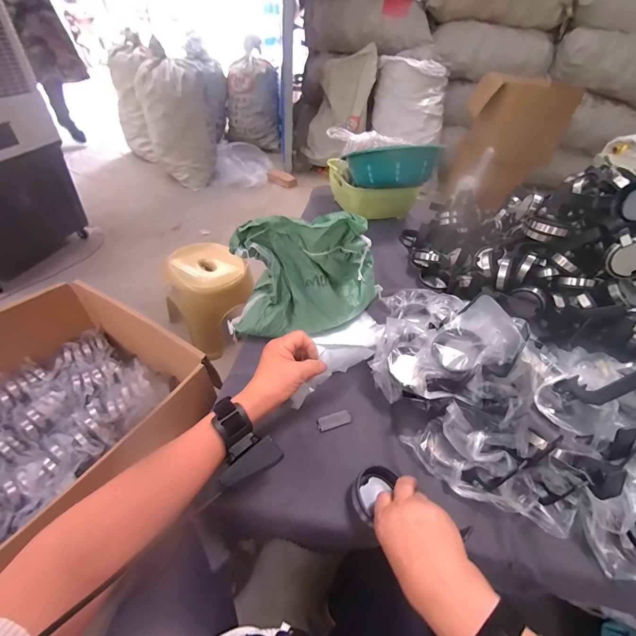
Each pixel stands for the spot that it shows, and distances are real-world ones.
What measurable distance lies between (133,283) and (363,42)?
6.695 feet

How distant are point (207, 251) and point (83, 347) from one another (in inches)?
18.59

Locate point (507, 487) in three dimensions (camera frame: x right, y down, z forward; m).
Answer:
(0.242, 0.217, 0.415)

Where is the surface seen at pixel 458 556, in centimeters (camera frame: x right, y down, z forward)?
(12.6, 21.3, 29.0)

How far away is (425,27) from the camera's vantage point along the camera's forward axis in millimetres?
2025

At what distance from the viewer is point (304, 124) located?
2519 mm

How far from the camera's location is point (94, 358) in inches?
34.48

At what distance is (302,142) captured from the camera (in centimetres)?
237.2

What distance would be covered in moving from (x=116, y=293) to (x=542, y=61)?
2.772 meters

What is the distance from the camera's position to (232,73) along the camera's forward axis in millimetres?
2277

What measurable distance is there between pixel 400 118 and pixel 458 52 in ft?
1.883

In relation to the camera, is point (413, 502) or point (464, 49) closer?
point (413, 502)

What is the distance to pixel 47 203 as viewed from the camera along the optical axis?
4.336 feet

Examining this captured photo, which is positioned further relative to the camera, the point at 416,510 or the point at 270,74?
the point at 270,74

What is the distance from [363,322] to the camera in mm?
631

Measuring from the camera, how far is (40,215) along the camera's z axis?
1323mm

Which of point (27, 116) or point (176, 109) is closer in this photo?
point (27, 116)

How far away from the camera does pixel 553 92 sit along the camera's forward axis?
1.525m

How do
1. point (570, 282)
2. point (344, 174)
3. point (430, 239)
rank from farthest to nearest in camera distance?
point (344, 174) → point (430, 239) → point (570, 282)

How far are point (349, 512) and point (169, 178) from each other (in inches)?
85.61

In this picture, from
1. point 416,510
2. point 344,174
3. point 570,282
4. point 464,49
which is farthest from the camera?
point 464,49

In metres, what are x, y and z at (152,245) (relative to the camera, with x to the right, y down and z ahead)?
(-0.817, -0.355, 1.600)

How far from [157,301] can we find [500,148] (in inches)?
74.79
